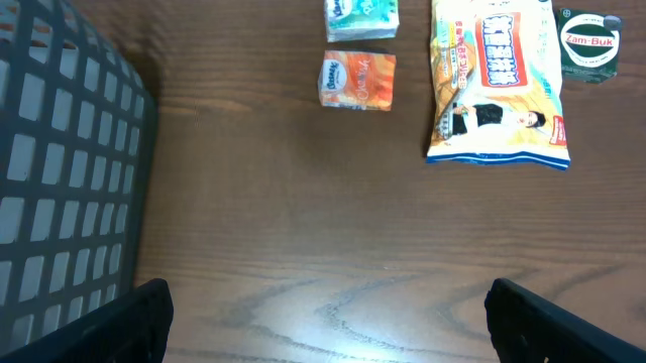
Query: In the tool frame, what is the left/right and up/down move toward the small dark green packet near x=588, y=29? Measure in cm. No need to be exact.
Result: right: 26, up: 7
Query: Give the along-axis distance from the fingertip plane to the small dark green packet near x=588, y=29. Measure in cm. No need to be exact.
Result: 29
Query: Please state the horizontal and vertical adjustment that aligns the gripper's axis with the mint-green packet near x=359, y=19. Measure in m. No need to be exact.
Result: right: 0.03, up: 0.07
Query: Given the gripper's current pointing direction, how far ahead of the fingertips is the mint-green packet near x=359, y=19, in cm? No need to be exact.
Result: 30
